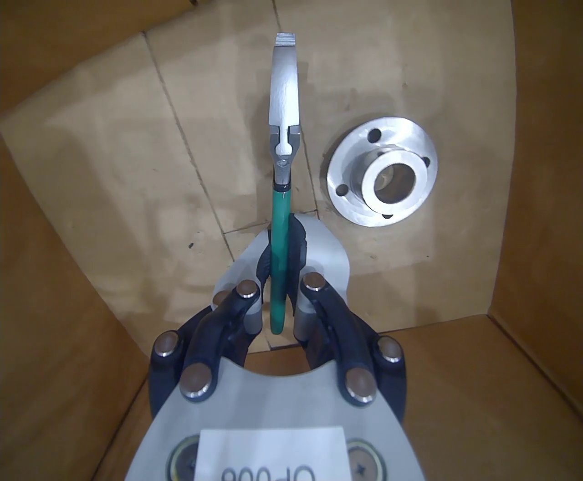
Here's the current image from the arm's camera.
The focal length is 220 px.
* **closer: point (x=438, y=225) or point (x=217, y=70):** point (x=217, y=70)
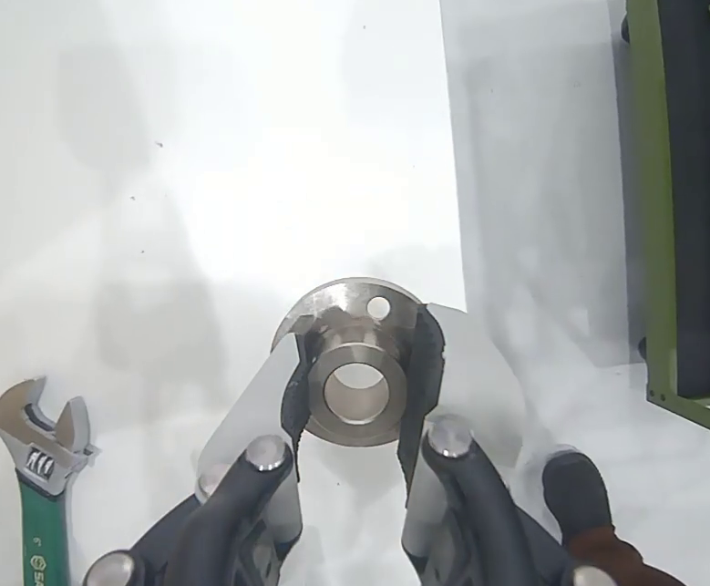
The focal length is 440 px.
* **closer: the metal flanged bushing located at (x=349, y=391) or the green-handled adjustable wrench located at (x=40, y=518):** metal flanged bushing
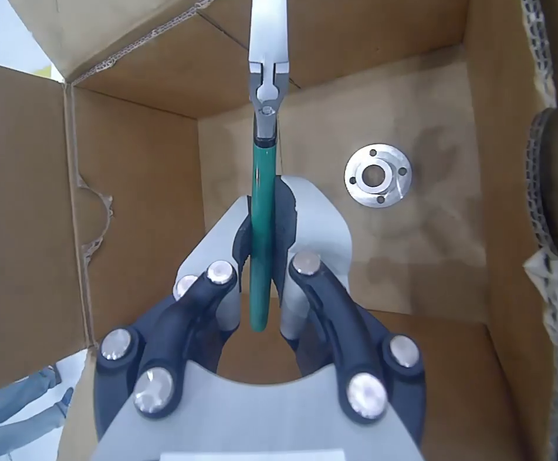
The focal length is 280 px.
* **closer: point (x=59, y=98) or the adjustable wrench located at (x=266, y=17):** adjustable wrench located at (x=266, y=17)
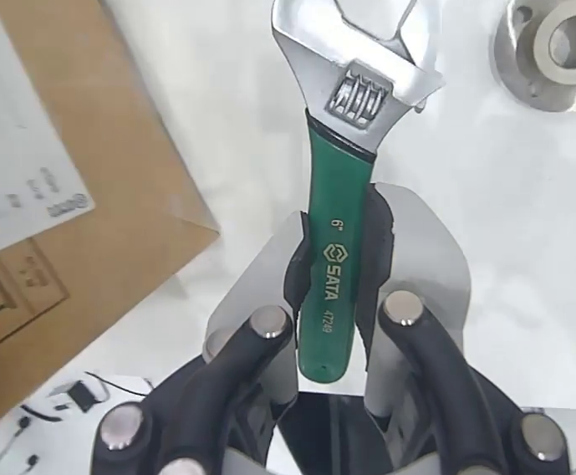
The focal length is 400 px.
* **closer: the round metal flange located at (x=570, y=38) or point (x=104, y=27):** round metal flange located at (x=570, y=38)
